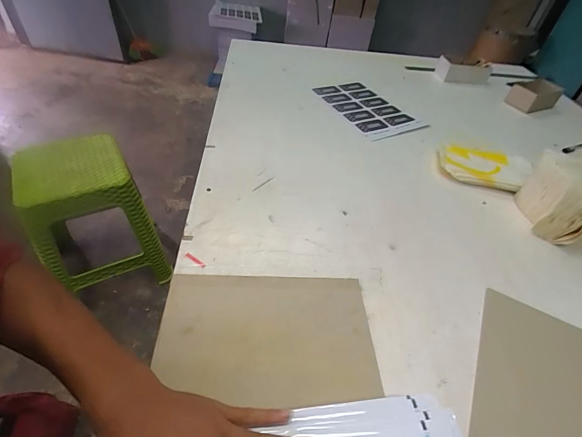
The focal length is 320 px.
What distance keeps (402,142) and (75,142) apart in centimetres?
103.8

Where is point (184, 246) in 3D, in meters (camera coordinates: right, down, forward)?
(-0.171, 0.046, 0.521)

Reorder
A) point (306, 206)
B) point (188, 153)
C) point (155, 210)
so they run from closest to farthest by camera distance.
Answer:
point (306, 206) → point (155, 210) → point (188, 153)

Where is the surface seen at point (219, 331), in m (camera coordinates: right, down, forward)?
(-0.096, 0.151, 0.434)

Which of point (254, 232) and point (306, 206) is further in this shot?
point (306, 206)

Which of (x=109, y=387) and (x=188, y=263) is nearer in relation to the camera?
(x=109, y=387)

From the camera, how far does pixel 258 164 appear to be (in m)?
0.68

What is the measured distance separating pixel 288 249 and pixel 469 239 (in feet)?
1.12

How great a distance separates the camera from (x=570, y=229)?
1.929ft

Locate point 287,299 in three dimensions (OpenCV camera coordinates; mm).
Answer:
(-6, 119, 475)

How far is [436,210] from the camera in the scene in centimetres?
65.9

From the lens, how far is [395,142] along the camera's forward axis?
0.81m

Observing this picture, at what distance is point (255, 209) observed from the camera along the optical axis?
1.962 ft

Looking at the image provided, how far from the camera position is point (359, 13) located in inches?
68.01

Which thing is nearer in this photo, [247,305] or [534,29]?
[247,305]

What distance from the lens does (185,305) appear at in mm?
457

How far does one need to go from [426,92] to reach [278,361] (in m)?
1.01

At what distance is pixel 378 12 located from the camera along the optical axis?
183.4 cm

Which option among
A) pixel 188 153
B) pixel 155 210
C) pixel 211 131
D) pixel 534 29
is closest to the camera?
pixel 211 131

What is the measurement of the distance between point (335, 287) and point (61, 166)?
961mm

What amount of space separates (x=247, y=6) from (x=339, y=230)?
200.6 centimetres

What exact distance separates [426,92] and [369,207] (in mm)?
659

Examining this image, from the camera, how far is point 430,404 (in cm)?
33.0
